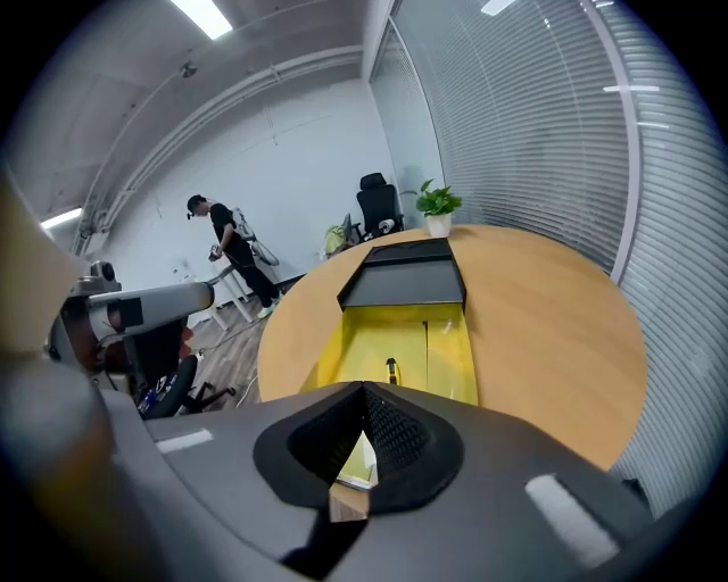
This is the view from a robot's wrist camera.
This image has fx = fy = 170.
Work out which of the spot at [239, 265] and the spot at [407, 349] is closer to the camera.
the spot at [407, 349]
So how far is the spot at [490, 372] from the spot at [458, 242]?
509 millimetres
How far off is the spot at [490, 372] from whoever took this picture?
183 millimetres
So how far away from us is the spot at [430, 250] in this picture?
360 millimetres
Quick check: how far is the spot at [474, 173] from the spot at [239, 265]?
2252 millimetres
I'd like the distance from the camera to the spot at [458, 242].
564 millimetres
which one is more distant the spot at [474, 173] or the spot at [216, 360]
the spot at [216, 360]
